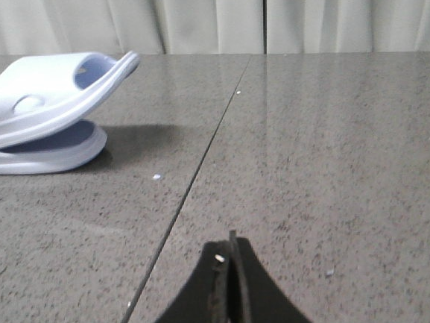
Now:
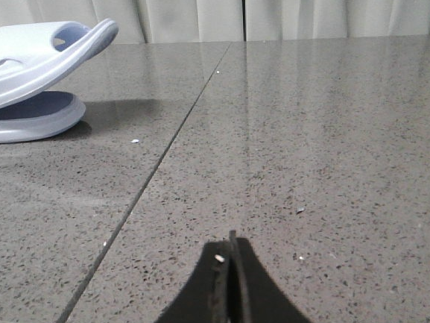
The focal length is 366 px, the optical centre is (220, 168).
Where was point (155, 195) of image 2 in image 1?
[178, 245]
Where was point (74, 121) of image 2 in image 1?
[96, 153]
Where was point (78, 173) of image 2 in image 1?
[100, 215]
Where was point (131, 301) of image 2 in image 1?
out of view
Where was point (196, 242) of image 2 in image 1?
hidden
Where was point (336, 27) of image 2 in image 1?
[360, 41]
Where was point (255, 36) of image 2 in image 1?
[276, 48]
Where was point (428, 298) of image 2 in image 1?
out of view
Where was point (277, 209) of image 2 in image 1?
[305, 271]
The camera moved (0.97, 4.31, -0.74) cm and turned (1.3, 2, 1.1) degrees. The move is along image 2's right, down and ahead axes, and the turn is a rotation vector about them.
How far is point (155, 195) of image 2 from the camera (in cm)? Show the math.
Match in image 1: (178, 245)
Lens distortion: small
With the camera's turn undone = (178, 245) rotated by (-1.3, -2, -1.1) degrees = (166, 255)
Disparity in y = 255 - 195 = 60 px
Pixels from centre = 255 - 168 = 87 px
Depth = (focal length * move down - pixels from centre * move ahead) / disparity = (366 * 4.31 - 87 * (-0.74)) / 60 = (1577.46 - (-64.38)) / 60 = 1641.84 / 60 = 27.4 cm
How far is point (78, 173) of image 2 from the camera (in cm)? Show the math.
Match in image 1: (100, 215)
Lens distortion: small
With the camera's turn undone = (100, 215) rotated by (-1.3, -2, -1.1) degrees = (86, 227)
Disparity in y = 227 - 173 = 54 px
Pixels from centre = 227 - 168 = 59 px
Depth = (focal length * move down - pixels from centre * move ahead) / disparity = (366 * 4.31 - 59 * (-0.74)) / 54 = (1577.46 - (-43.66)) / 54 = 1621.12 / 54 = 30.0 cm
